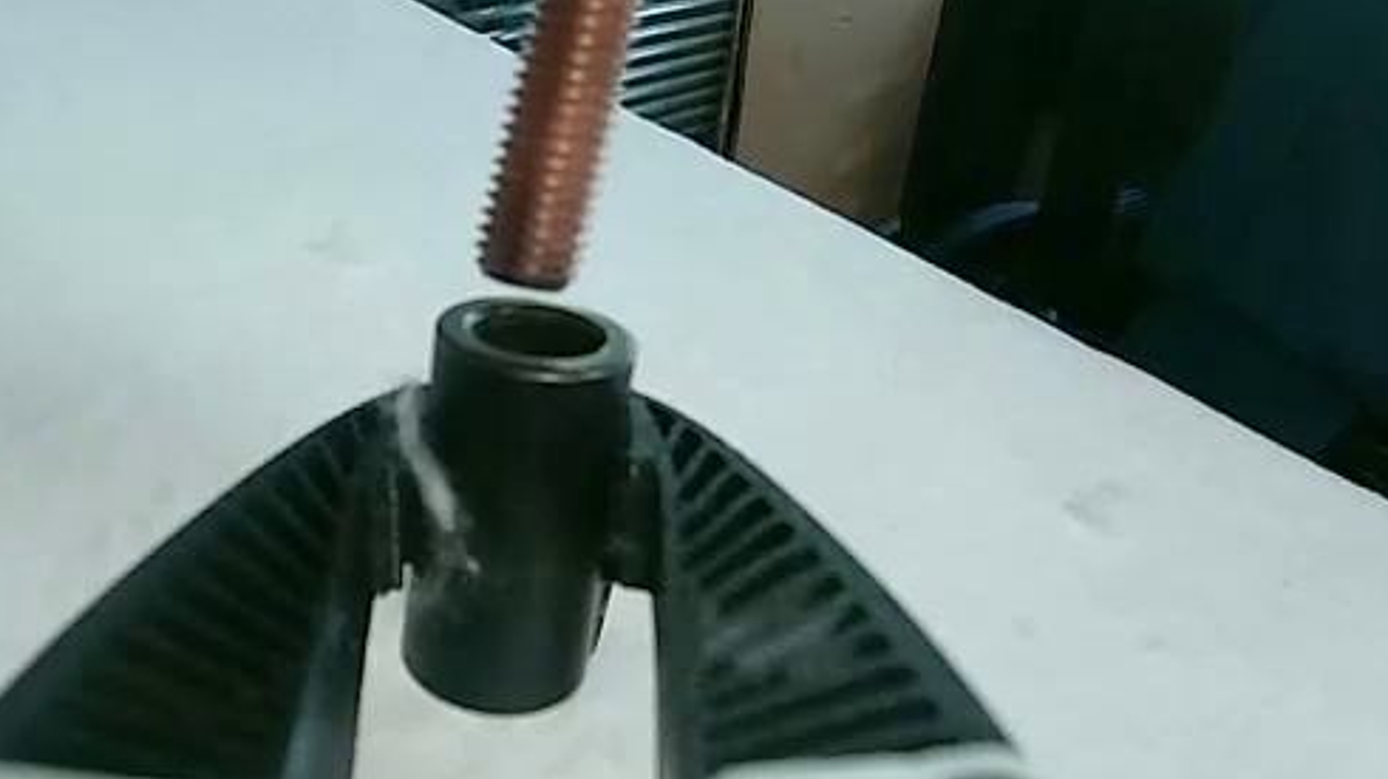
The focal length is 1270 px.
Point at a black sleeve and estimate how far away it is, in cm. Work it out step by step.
Pixel: (522, 502)
Edges: (404, 494), (621, 519)
Apparent size = √((621 − 404)² + (519 − 494)²) = 218 px
Real size ≈ 2.2 cm
Distance = focal length × real size / apparent size = 1270 × 2.2 / 218 = 12.8 cm
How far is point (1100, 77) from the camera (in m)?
0.669
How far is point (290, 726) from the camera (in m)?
0.088
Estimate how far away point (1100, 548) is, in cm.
38.0
